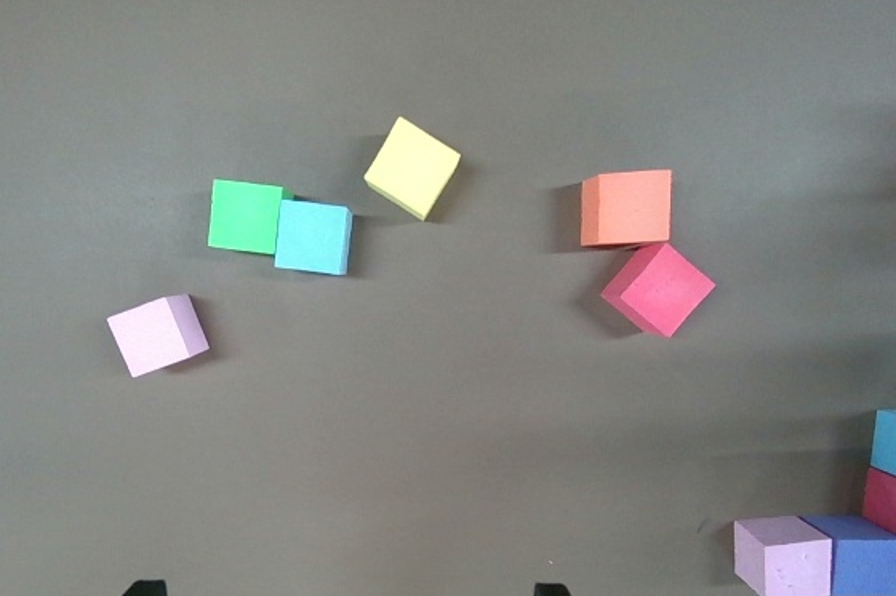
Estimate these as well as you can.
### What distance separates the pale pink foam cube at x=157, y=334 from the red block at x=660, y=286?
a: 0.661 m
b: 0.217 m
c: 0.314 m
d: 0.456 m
d

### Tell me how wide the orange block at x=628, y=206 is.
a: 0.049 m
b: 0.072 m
b

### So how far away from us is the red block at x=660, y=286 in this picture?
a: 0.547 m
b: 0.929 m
a

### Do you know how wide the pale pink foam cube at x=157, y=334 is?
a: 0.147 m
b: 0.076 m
b

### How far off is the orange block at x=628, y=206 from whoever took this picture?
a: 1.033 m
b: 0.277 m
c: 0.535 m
c

